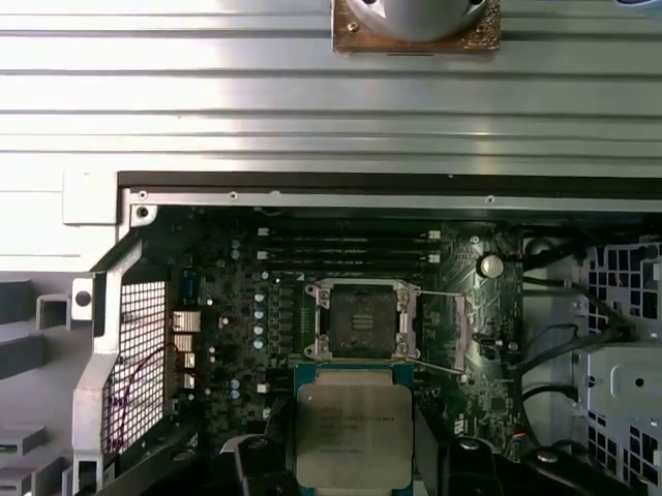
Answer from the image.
Report the depth value at the cpu at (352, 422). Answer: ~0.151m
Estimate the distance that separates the cpu at (352, 422) and point (598, 138). Answer: ~0.383m
What is the distance between point (215, 80) and point (297, 216), measured point to point? Answer: ~0.161m
Point (484, 106) is how far from the camera? Answer: ~0.391m
For this image, is point (392, 342) less than 0.7m away from the camera? (Y/N) Answer: Y
I need the actual distance from point (242, 365) to point (302, 292), not the on-screen one. Answer: ~0.085m
